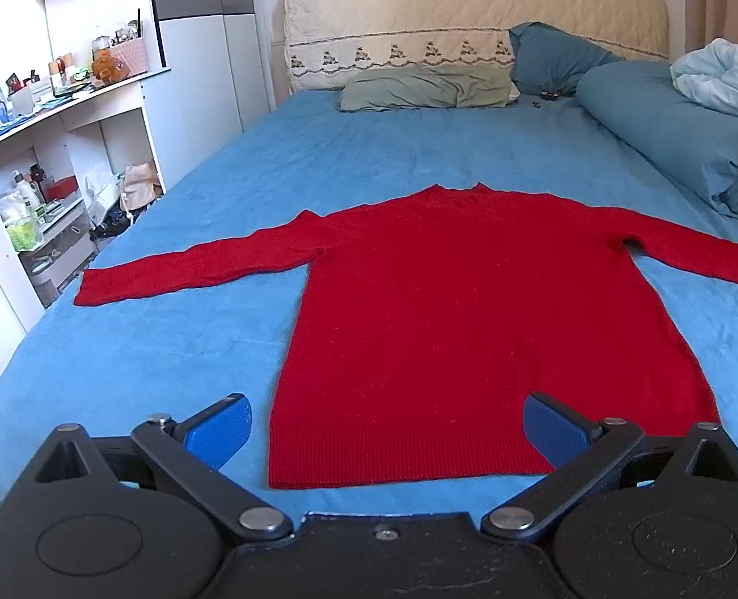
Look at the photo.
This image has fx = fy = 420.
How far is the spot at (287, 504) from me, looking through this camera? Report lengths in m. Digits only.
0.298

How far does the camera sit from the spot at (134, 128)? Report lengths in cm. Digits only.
110.4

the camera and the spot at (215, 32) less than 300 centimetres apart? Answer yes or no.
yes

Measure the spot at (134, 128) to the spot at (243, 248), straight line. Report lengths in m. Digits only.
0.856

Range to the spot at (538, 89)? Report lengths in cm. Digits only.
143.3

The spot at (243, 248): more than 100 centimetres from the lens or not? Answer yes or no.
no

